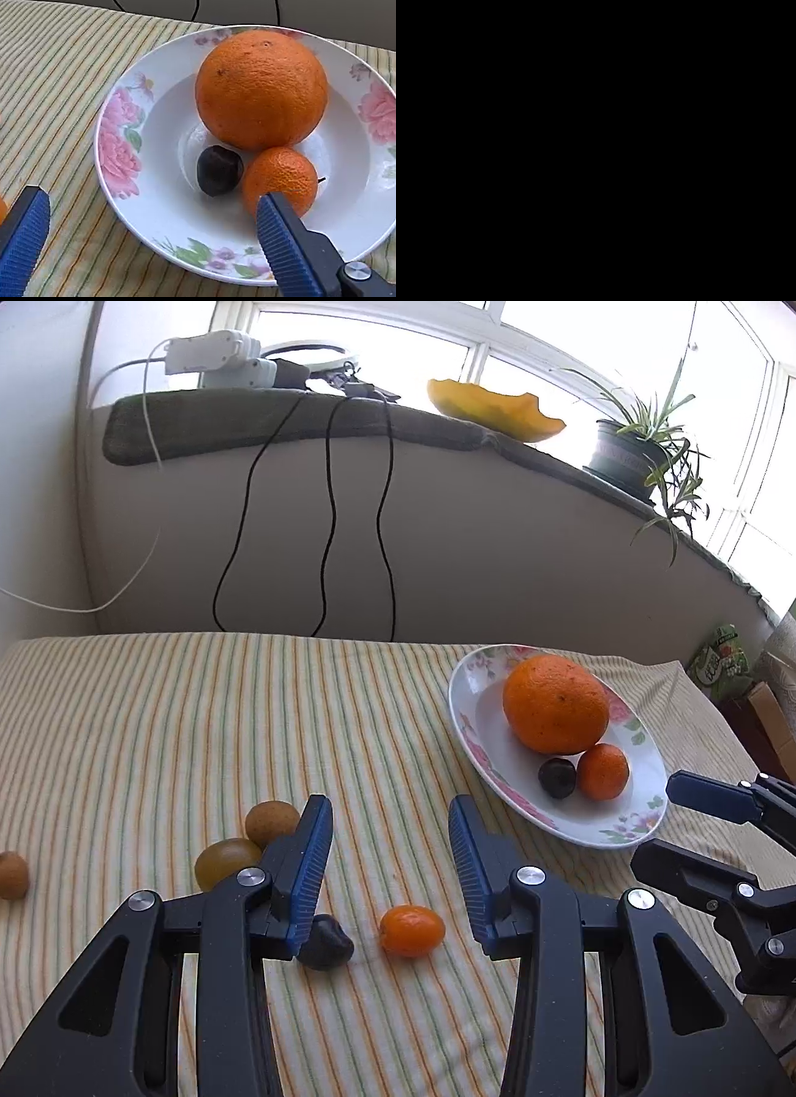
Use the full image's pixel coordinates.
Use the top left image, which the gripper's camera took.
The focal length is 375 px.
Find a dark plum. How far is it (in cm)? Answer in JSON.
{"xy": [219, 170], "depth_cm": 18.5}
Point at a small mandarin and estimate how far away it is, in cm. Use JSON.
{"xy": [278, 179], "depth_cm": 15.6}
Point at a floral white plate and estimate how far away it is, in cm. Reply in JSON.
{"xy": [384, 140], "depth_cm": 17.7}
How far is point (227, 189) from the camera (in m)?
0.186
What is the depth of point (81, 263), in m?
0.178
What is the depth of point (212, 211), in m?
0.184
